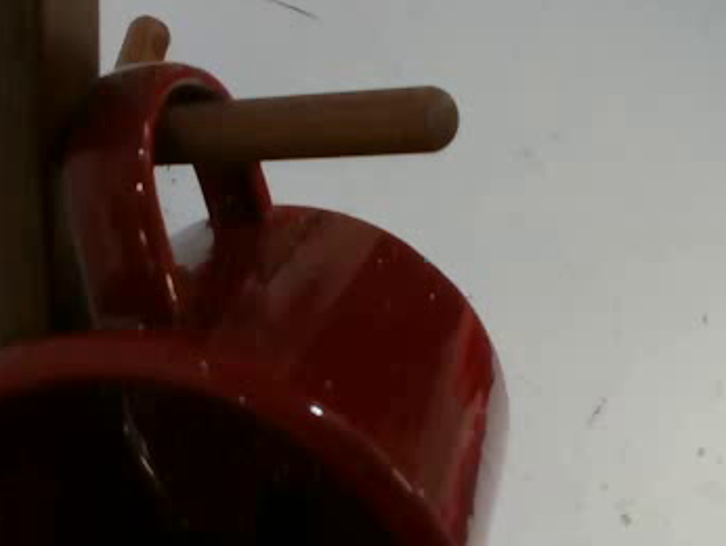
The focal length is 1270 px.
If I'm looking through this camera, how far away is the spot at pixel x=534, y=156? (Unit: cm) About 57.0 cm
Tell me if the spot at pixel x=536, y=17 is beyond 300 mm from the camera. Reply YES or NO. YES
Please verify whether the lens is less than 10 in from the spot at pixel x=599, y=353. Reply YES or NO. NO
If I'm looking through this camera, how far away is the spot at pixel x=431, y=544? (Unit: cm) About 17.4 cm
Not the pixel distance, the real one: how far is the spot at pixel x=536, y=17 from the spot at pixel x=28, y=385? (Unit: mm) About 478 mm
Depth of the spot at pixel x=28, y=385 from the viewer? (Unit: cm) About 17.9 cm
